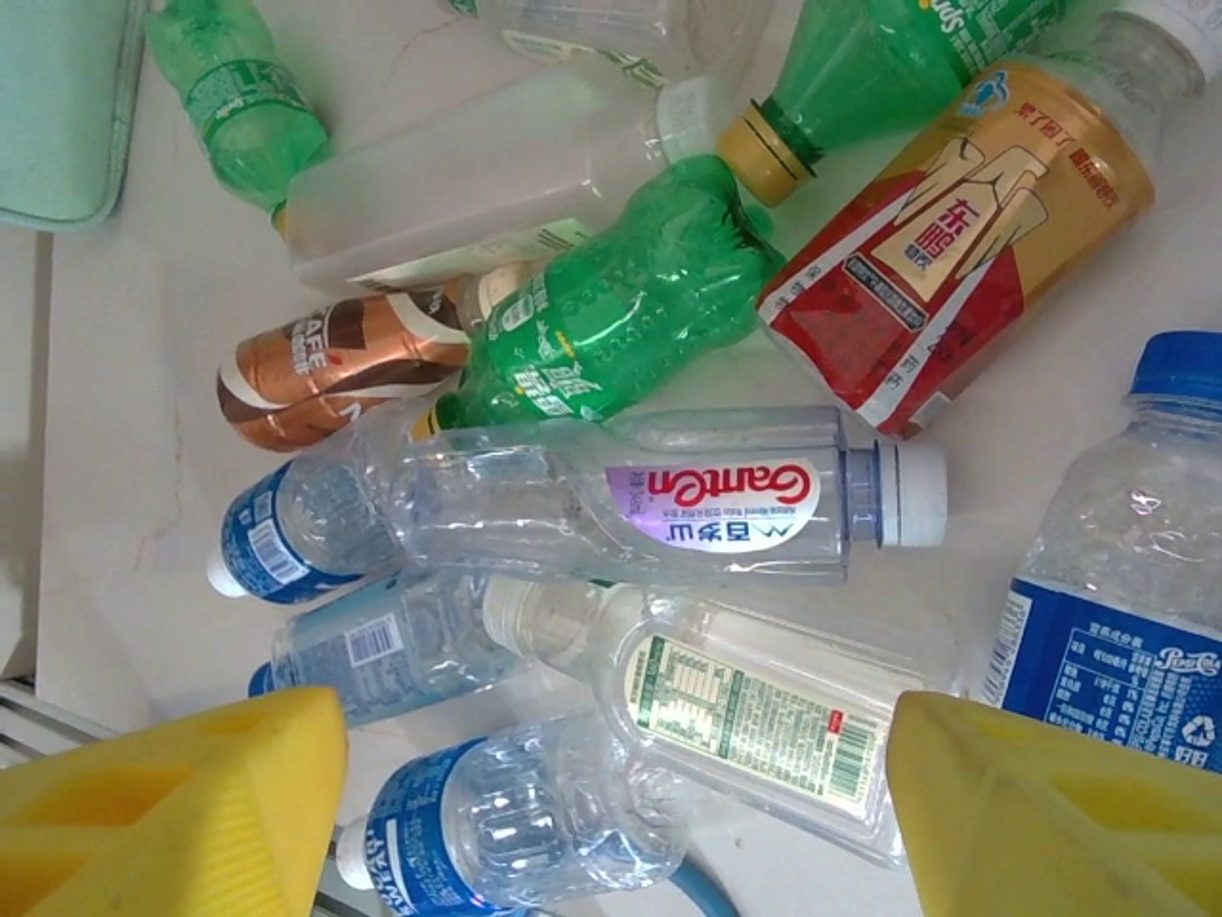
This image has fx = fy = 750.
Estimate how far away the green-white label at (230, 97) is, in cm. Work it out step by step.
True size ≈ 5.4 cm
Endpoints: (187, 111), (291, 78)
Apparent size = √((291 - 187)² + (111 - 78)²) = 109 px
Depth = focal length · true size / apparent size = 750 · 5.4 / 109 = 37.2 cm
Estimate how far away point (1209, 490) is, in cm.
16.9
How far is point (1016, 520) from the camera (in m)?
0.230
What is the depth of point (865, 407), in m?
0.204
